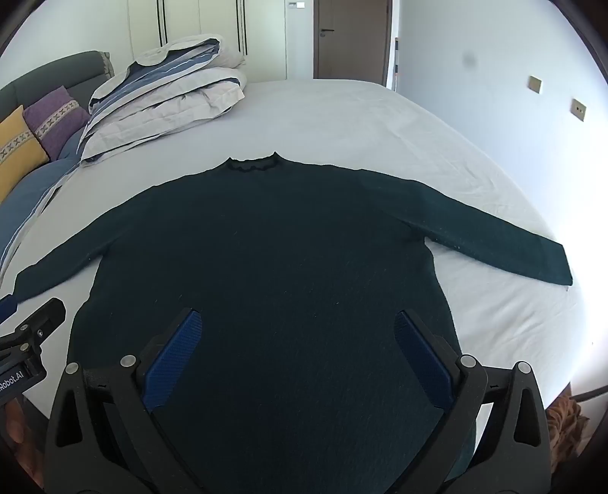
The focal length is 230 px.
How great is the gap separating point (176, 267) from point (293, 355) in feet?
0.63

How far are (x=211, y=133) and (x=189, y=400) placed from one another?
675mm

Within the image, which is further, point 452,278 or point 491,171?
point 491,171

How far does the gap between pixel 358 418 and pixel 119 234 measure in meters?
0.45

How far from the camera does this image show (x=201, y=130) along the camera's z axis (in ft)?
2.09

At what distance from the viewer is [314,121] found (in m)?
0.65

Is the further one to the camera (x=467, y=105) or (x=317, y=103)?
(x=467, y=105)

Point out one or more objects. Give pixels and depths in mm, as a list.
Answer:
- bed (342, 113): 704 mm

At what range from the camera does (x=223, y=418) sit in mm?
171

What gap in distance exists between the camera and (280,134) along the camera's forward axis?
58.2cm

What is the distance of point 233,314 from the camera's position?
248 mm

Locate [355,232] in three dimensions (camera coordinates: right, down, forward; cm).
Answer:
(7.9, -1.8, 32.2)

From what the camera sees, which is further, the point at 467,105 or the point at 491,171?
the point at 467,105

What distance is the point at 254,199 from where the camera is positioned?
1.251ft

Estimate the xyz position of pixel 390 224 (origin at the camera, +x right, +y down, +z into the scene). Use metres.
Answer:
(0.135, -0.030, 0.328)

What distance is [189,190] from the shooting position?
40.4cm

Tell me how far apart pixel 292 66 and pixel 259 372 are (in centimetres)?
258.1

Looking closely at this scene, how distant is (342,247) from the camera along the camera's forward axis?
30.6 centimetres
